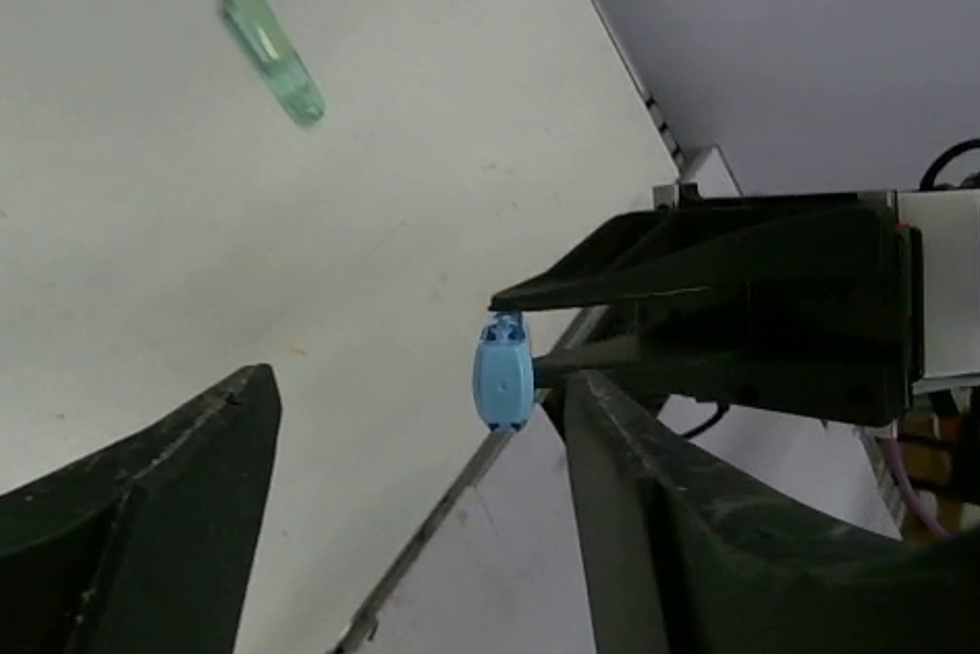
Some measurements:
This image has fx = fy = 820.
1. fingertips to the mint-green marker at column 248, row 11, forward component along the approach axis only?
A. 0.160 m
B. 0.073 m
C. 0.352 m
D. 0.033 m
C
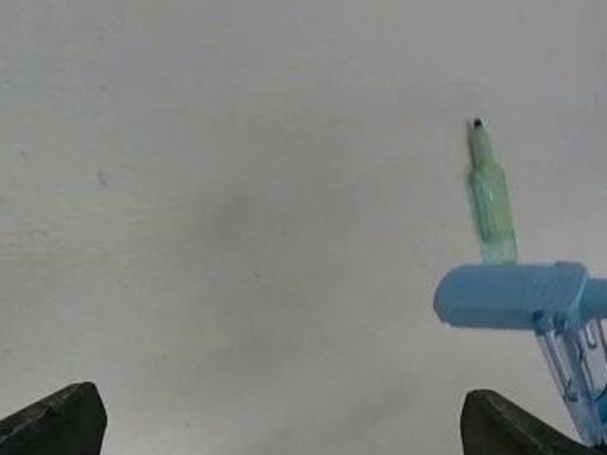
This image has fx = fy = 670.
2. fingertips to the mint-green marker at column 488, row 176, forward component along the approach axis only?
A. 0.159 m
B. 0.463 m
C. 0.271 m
C
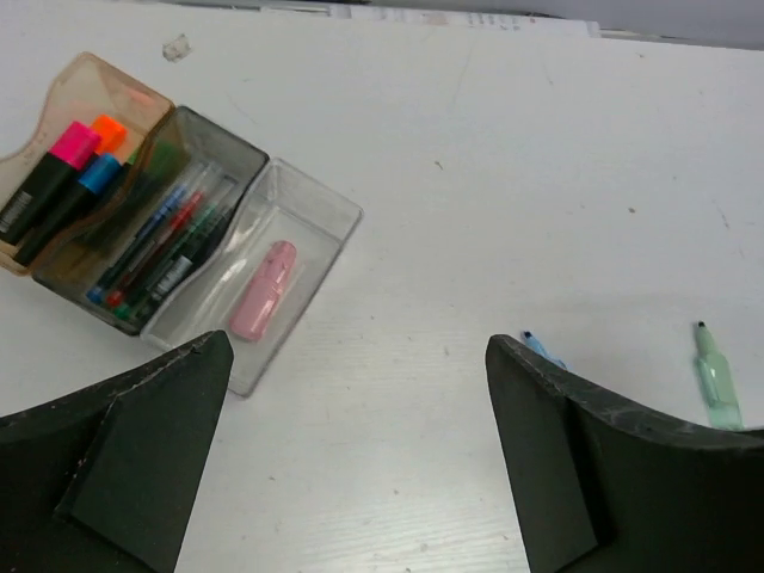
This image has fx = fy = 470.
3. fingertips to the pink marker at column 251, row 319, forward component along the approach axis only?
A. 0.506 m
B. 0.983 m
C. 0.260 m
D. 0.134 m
D
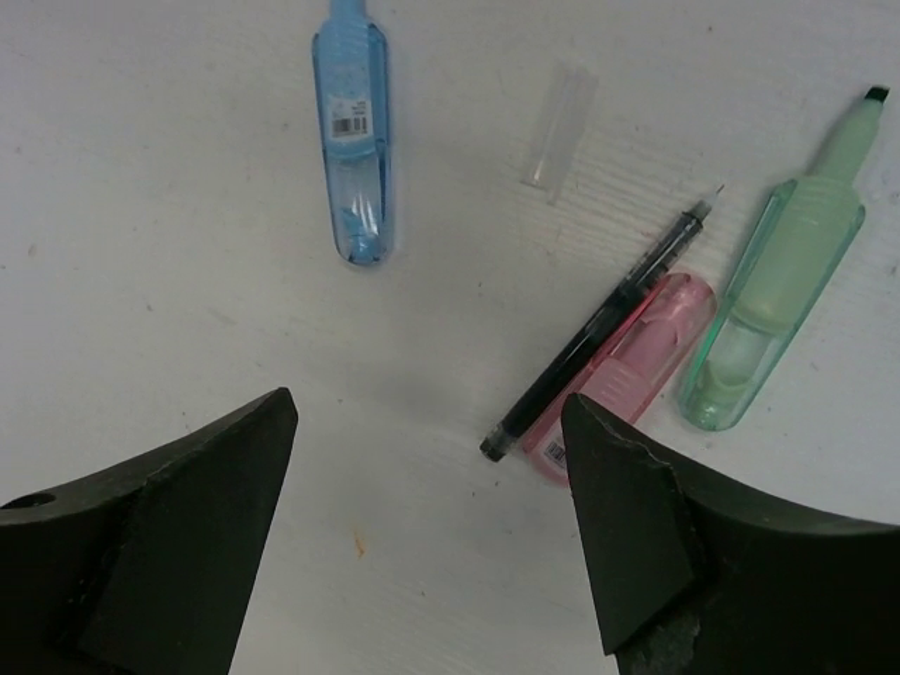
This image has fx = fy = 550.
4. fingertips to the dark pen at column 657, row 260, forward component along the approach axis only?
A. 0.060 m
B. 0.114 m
A
